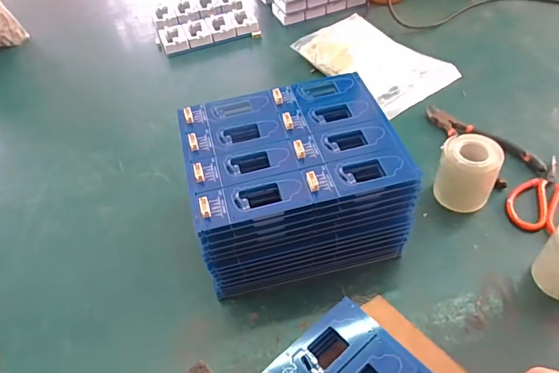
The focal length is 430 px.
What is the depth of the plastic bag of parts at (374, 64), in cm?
64.3
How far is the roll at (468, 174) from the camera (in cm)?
46.6
